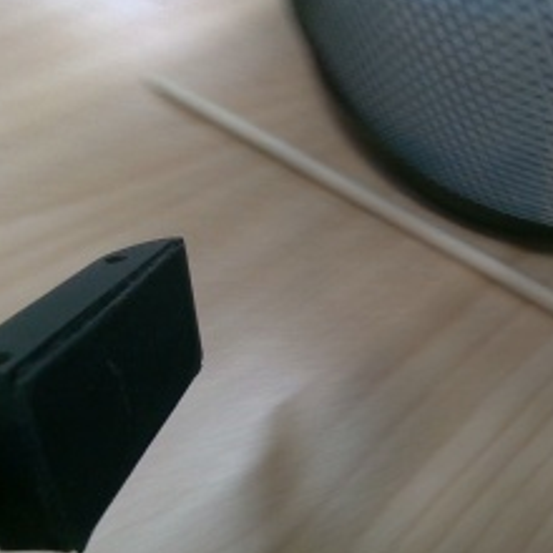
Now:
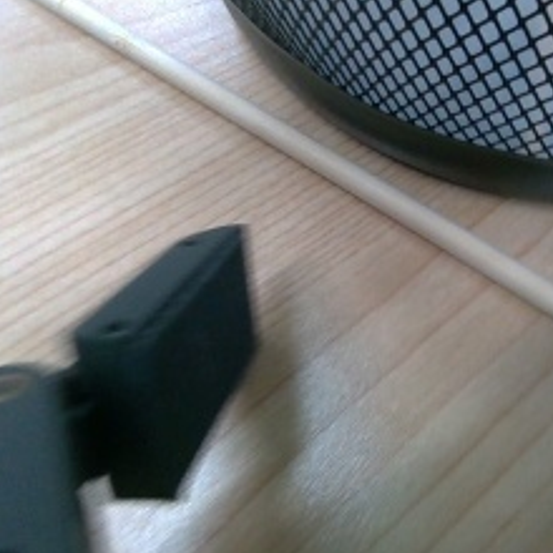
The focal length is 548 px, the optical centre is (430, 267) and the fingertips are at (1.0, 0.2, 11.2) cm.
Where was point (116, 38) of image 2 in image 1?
[240, 128]
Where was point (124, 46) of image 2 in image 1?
[246, 134]
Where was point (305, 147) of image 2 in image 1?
[389, 210]
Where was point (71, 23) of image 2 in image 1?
[203, 117]
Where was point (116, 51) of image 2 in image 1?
[237, 137]
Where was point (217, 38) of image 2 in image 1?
[321, 127]
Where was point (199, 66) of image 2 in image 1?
[307, 148]
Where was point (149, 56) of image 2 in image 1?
[266, 142]
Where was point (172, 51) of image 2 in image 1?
[286, 136]
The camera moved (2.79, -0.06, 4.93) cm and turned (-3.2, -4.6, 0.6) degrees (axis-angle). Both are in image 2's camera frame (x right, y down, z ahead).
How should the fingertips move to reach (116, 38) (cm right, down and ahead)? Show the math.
Match in image 1: (240, 128)
Lens distortion: small
Corrected for the turn = (240, 128) rotated by (3.2, 4.6, -0.6) degrees = (284, 101)
Disparity in x = 284 - 116 = 168 px
Pixels from centre = 284 - 430 = -146 px
Depth = (focal length · move right - pixels from centre · move ahead) / disparity = (548 · 2.79 - (-146) · 4.93) / 168 = (1528.92 - (-719.78)) / 168 = 2248.7 / 168 = 13.4 cm
Right of the camera = (x - centre x) · depth / focal length = (116 - 430) · 13.4 / 548 = -7.7 cm
Down from the camera = (y - centre y) · depth / focal length = (38 - 267) · 13.4 / 548 = -5.6 cm
Offset = (right, down, depth) - fingertips = (-7.7, -5.6, 13.4) - (1.0, 0.2, 11.2) = (-8.7, -5.8, 2.2) cm
Between the fingers? no
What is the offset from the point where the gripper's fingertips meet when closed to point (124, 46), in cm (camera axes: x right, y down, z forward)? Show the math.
Match in image 1: (246, 134)
Lens distortion: small
Corrected for the turn = (246, 134) rotated by (3.2, 4.6, -0.6) degrees = (290, 106)
Disparity in x = 290 - 124 = 166 px
Pixels from centre = 290 - 430 = -140 px
Depth = (focal length · move right - pixels from centre · move ahead) / disparity = (548 · 2.79 - (-140) · 4.93) / 166 = (1528.92 - (-690.2)) / 166 = 2219.12 / 166 = 13.4 cm
Right of the camera ≈ -7.6 cm
Down from the camera ≈ -5.5 cm
Offset = (right, down, depth) - fingertips = (-7.6, -5.5, 13.4) - (1.0, 0.2, 11.2) = (-8.6, -5.7, 2.2) cm
Between the fingers? no
